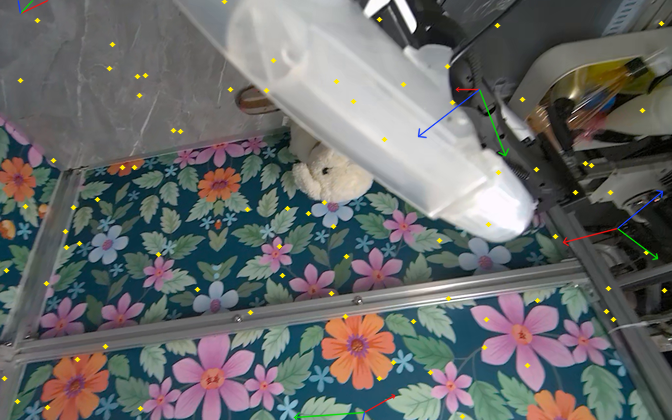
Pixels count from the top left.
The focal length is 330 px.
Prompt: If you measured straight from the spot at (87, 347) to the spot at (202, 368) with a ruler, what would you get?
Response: 21.8 cm

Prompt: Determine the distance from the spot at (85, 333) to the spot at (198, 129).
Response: 43.4 cm

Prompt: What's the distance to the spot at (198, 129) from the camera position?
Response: 69.6 cm

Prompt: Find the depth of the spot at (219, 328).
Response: 56.4 cm

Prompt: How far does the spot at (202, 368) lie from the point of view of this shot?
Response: 54.9 cm

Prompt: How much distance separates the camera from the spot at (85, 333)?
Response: 58.6 cm

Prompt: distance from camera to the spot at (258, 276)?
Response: 62.8 cm

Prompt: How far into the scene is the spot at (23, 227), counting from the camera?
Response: 62.0 cm

